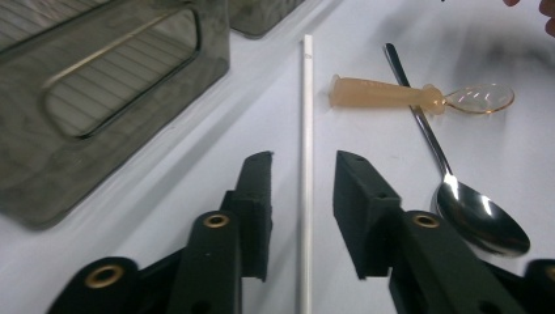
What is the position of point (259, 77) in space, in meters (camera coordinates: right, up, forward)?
(-0.013, 0.057, 0.203)

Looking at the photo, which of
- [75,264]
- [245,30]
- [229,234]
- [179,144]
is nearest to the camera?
[229,234]

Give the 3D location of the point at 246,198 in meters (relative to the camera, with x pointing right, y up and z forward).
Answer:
(-0.008, -0.011, 0.075)

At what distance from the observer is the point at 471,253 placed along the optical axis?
2.29 inches

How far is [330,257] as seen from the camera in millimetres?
136

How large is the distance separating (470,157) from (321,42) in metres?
0.14

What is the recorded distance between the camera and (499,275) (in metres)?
0.06

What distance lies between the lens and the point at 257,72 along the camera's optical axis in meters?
0.21

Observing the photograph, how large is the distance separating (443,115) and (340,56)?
89 millimetres

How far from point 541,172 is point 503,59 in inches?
4.94

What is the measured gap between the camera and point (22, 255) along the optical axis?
12.1cm

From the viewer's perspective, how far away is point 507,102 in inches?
7.81

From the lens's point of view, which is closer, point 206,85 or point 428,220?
point 428,220

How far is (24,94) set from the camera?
91 millimetres

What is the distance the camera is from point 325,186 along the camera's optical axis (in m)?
0.16

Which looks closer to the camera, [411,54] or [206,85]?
[206,85]

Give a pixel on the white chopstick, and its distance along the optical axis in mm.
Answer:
(305, 131), 179 mm

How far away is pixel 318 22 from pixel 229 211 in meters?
0.23
